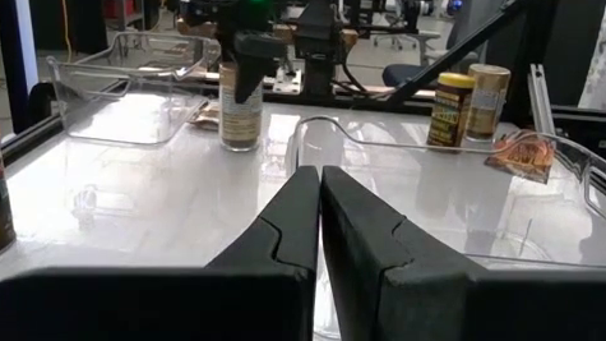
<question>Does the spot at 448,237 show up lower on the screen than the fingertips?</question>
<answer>yes</answer>
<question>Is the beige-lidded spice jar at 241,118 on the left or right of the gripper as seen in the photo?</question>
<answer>left</answer>
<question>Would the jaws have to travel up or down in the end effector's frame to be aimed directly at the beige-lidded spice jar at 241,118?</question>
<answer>down</answer>
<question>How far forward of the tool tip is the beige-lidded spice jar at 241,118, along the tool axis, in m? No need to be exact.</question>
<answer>~0.40 m</answer>
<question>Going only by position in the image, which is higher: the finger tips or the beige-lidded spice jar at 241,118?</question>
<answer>the beige-lidded spice jar at 241,118</answer>
